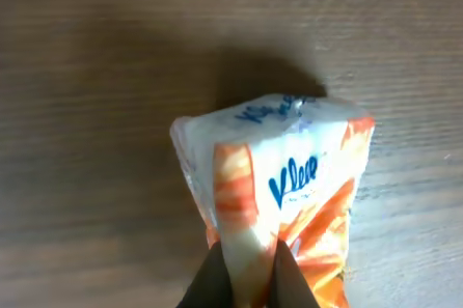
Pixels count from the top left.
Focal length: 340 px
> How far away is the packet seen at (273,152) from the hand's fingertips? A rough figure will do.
4 centimetres.
